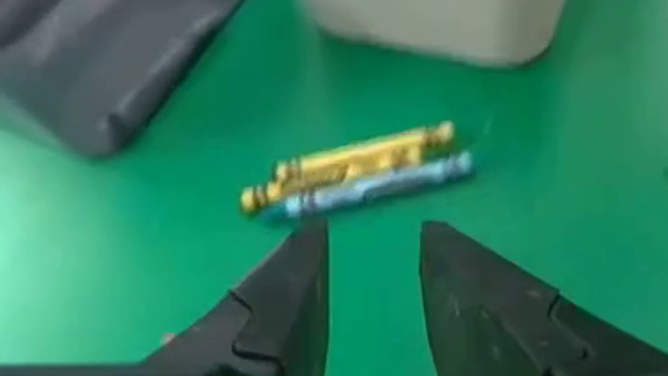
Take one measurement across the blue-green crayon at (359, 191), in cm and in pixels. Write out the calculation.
Real size: about 8.8 cm
Edge pixels: (262, 216), (471, 163)
Apparent size = sqrt((471 - 262)^2 + (216 - 163)^2) = 216 px
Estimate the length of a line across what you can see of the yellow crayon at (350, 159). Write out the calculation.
Real size: about 7.8 cm
Edge pixels: (273, 178), (453, 135)
Apparent size = sqrt((453 - 273)^2 + (178 - 135)^2) = 185 px
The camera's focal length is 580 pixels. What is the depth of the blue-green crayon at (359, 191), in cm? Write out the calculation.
Depth = focal length * real size / apparent size = 580 * 8.8 / 216 = 23.6 cm
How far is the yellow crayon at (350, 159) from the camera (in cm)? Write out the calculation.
Depth = focal length * real size / apparent size = 580 * 7.8 / 185 = 24.5 cm
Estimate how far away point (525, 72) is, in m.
0.262
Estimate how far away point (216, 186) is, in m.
0.264
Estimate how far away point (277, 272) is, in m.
0.081
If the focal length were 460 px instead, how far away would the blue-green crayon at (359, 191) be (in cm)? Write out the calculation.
Depth = focal length * real size / apparent size = 460 * 8.8 / 216 = 18.7 cm
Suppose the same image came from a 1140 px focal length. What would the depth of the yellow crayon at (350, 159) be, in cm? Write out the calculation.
Depth = focal length * real size / apparent size = 1140 * 7.8 / 185 = 48.1 cm
